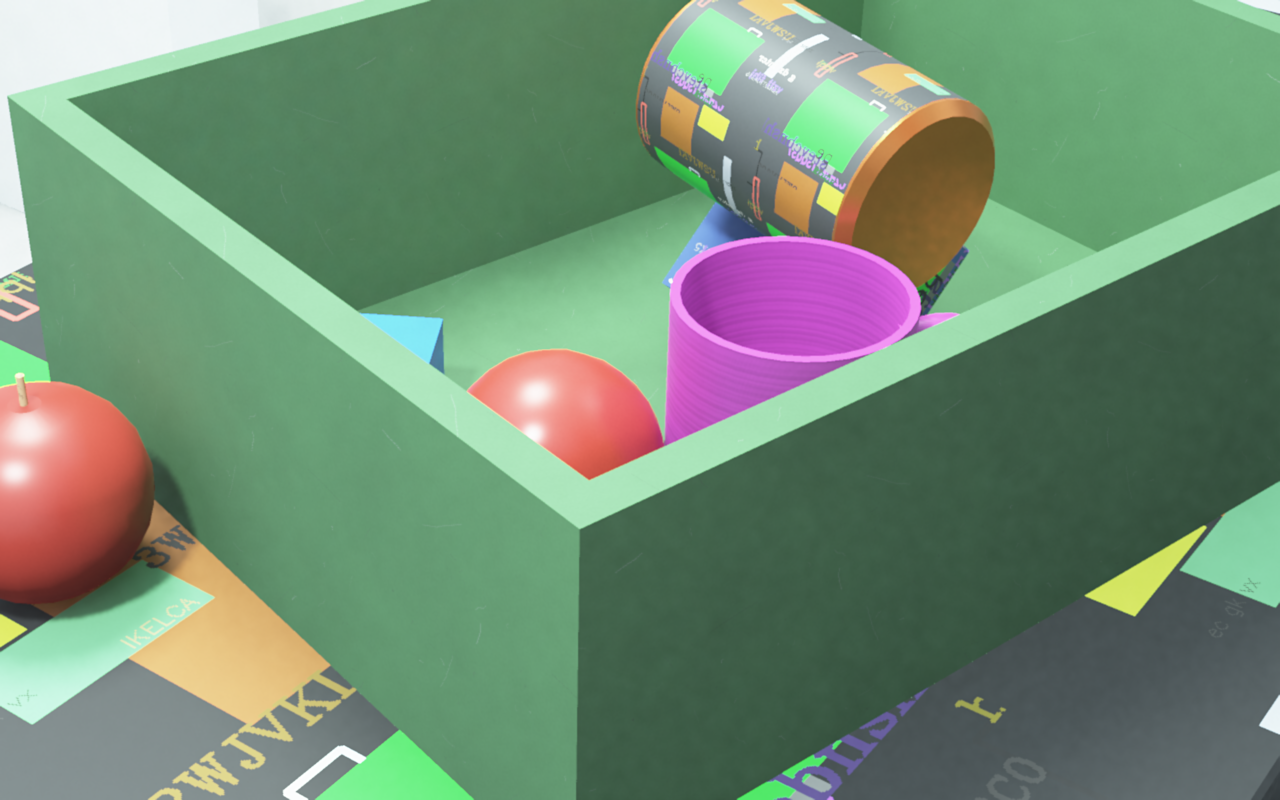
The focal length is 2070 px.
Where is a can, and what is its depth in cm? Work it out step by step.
Location: (815, 133)
Endpoints: (654, 46), (973, 229)
Span in the image = √((973 − 654)² + (229 − 46)²) = 368 px
Physical span ≈ 12.6 cm
Distance = focal length × physical span / span in the image = 2070 × 12.6 / 368 = 70.9 cm
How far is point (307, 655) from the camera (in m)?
0.627
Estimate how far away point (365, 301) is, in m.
0.795
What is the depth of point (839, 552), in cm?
55.9
